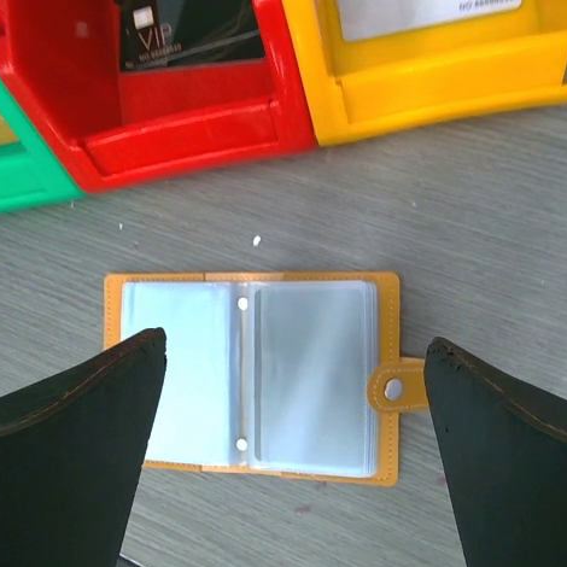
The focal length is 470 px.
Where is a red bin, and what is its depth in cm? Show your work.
Pixel: (121, 129)
Endpoints: (15, 96), (304, 96)
Apparent size = 304 − 15 = 289 px
Physical size ≈ 12.2 cm
Depth = focal length × physical size / apparent size = 470 × 12.2 / 289 = 19.8 cm
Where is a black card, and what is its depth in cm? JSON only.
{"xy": [167, 33], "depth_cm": 25.6}
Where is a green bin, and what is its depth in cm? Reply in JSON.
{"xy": [18, 175], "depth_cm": 23.0}
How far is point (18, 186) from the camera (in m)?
0.235
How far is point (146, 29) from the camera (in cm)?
25.8
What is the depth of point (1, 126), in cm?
27.7
